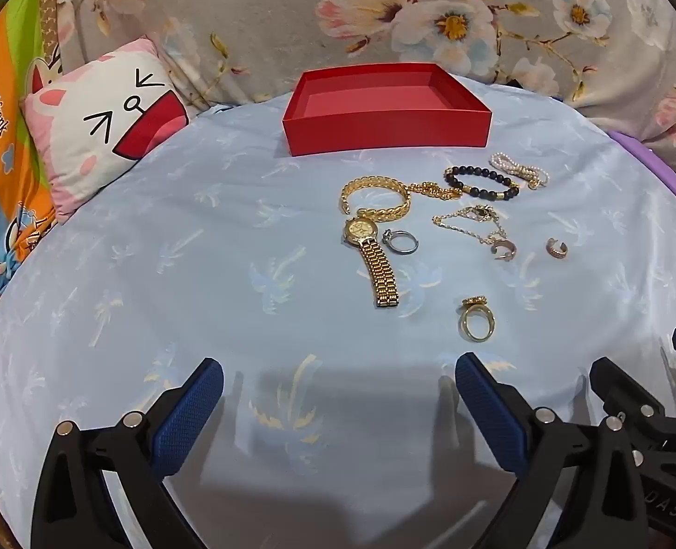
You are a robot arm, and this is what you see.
What's the z-distance of pixel (x=476, y=391) from the camera?

About 90 millimeters

What's the z-distance of pixel (x=254, y=171) from the camera?

About 302 millimeters

What's the z-distance of pixel (x=345, y=337) from the camera?

About 147 millimeters

What's the z-distance of pixel (x=99, y=272) from the camera?

About 213 millimeters

What's the z-distance of pixel (x=157, y=198) from the camera?

About 300 millimeters

What's the z-distance of pixel (x=258, y=474) from the camera?

About 102 millimeters

I need the actual distance from pixel (x=476, y=391) to pixel (x=254, y=171), not the on-screen one.

About 303 millimeters

I want to know how far pixel (x=379, y=212) is from the camera.

About 205 millimeters

